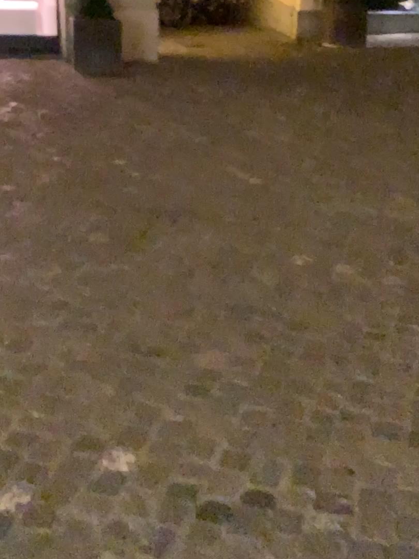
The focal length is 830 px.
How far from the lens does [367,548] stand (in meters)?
2.05

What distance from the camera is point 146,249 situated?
12.4ft

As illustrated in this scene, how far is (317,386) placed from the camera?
272cm

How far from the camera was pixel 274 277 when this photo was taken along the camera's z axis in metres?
3.54

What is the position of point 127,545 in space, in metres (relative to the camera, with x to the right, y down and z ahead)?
(-0.20, 0.63, 2.07)

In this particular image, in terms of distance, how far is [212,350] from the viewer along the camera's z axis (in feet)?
9.61

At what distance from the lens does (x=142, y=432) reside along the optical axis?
2473 millimetres

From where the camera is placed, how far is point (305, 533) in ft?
6.88

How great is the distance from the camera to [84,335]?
301 cm

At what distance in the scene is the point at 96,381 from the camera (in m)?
2.72

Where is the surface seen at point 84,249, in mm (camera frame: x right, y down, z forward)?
(-565, -135, 3778)

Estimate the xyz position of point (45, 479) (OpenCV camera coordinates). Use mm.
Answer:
(-434, 526, 2281)
